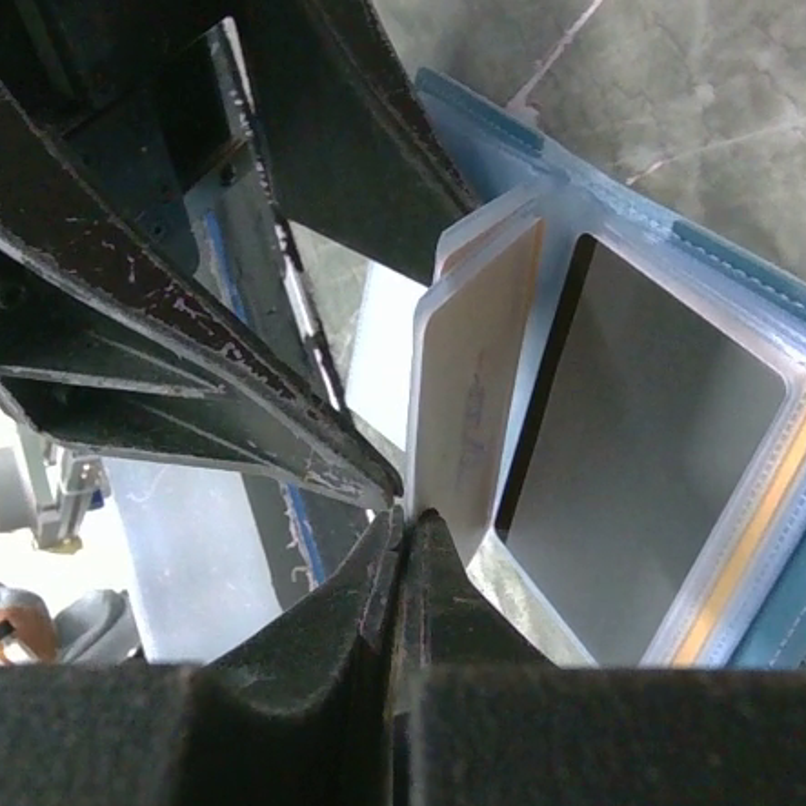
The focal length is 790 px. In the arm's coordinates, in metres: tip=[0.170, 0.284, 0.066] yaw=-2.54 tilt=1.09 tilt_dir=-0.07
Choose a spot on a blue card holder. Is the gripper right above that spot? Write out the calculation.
Blue card holder: pixel (503, 153)
Going straight down, the gripper lands at: (576, 489)
Offset right in the image ≈ -0.026 m
Offset up in the image ≈ 0.070 m
Image right, in the arm's axes = (cos(yaw), sin(yaw)) = (cos(-2.54), sin(-2.54)) = (-0.824, -0.566)
Image up, in the arm's axes = (-sin(yaw), cos(yaw)) = (0.566, -0.824)
Move = offset right × image right + offset up × image up = -0.026 × (-0.824, -0.566) + 0.070 × (0.566, -0.824) = (0.061, -0.043) m
Goal = tip + move = (0.170, 0.284) + (0.061, -0.043) = (0.231, 0.241) m
Length of the move = √(0.061² + (-0.043)²) = 0.075 m
Lined up (within 0.02 m)? 0.075 ≥ 0.02, so no
